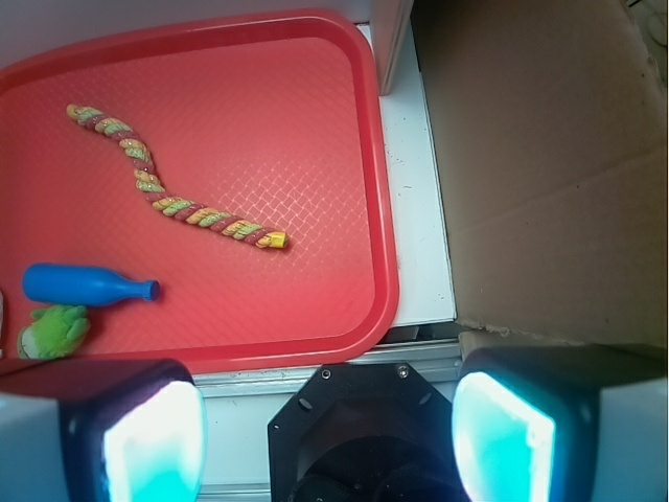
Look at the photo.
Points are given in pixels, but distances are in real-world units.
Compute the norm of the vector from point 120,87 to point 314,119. 0.183 m.
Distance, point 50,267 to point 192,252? 0.115 m.
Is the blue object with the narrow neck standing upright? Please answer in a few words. No, it is lying down.
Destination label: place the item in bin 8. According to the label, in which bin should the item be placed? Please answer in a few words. Bin 8
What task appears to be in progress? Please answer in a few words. Picking up or sorting small objects
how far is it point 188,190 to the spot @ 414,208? 0.192 m.
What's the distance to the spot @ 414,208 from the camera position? 0.288 m.
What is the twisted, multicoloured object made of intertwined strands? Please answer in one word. Rope
